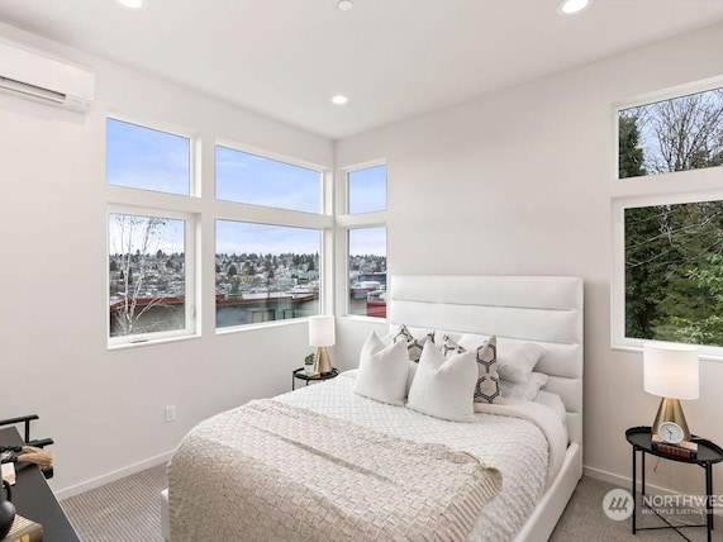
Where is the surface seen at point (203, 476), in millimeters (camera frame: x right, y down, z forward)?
(-738, 957, 1807)

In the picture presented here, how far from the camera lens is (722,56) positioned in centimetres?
242

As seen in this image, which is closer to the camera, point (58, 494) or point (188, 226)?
point (58, 494)

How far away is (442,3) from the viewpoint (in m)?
2.18

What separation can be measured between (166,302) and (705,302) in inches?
153

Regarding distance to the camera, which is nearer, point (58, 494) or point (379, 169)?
point (58, 494)

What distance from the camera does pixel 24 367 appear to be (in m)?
2.39

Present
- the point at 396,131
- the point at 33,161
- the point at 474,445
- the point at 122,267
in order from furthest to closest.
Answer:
the point at 396,131 → the point at 122,267 → the point at 33,161 → the point at 474,445

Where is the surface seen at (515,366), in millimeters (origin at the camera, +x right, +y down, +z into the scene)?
(1036, 643, 2660)

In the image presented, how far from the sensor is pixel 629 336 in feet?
9.19

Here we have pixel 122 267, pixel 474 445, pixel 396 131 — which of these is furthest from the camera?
pixel 396 131

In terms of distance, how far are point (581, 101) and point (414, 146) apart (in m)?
1.43

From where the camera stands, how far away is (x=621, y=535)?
223cm

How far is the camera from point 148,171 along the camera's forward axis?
10.1 feet

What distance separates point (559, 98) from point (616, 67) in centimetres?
37

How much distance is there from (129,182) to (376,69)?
204 cm

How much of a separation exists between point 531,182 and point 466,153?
64 cm

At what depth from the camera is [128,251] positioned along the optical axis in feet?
9.82

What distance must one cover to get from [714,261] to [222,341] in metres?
3.65

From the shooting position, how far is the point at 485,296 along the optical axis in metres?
3.19

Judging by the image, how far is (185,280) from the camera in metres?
3.36

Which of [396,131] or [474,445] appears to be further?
[396,131]

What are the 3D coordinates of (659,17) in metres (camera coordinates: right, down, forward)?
(1.74, -1.49, 2.33)
